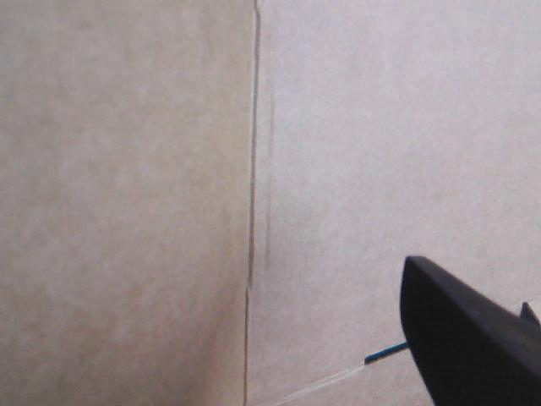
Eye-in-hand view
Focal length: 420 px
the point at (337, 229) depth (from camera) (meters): 0.17
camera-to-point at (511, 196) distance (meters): 0.23
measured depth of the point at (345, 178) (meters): 0.17
